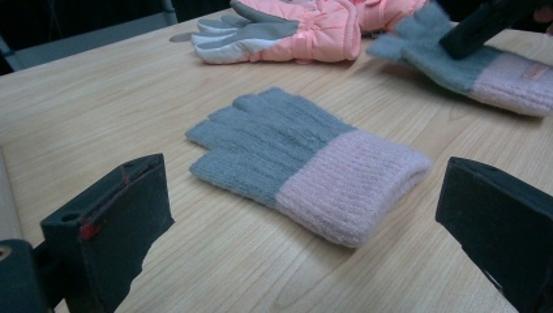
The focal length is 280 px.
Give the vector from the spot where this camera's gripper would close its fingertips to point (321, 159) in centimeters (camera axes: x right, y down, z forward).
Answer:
(1.7, -0.6, 5.5)

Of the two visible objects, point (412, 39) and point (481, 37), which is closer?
point (481, 37)

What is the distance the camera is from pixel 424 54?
24.9 centimetres

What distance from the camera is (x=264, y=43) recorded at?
306mm

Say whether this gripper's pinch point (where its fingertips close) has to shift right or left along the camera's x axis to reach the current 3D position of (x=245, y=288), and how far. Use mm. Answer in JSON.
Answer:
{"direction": "left", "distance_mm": 24}

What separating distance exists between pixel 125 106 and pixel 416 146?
263mm

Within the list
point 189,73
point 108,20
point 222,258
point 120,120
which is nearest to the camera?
point 222,258

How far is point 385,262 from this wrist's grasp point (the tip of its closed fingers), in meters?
0.063

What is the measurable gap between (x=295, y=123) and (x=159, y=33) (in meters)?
0.384

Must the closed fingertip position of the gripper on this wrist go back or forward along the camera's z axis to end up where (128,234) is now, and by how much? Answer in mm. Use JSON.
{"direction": "back", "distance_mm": 42}

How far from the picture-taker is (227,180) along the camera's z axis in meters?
0.172

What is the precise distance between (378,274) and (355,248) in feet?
0.053

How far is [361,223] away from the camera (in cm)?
12.8

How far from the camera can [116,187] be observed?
0.070 metres

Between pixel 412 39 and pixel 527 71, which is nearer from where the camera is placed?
pixel 527 71

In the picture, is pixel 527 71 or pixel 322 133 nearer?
pixel 322 133

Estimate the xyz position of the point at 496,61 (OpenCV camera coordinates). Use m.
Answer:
(0.183, -0.079, 0.234)

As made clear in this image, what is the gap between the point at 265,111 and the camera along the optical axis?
0.224 meters

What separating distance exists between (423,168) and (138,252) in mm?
144

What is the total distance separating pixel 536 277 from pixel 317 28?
11.18 inches

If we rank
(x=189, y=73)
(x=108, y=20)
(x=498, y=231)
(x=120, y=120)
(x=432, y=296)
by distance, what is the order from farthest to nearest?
(x=108, y=20) → (x=189, y=73) → (x=120, y=120) → (x=432, y=296) → (x=498, y=231)

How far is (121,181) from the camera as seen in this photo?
7.2 centimetres

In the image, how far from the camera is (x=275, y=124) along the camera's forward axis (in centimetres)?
20.6

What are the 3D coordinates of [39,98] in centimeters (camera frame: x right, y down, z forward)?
(-26.1, -6.5, 31.0)

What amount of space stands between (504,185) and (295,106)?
16.6 cm

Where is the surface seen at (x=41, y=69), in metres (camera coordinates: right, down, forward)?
(-0.320, -0.118, 0.381)

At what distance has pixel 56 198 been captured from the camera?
18.5 cm
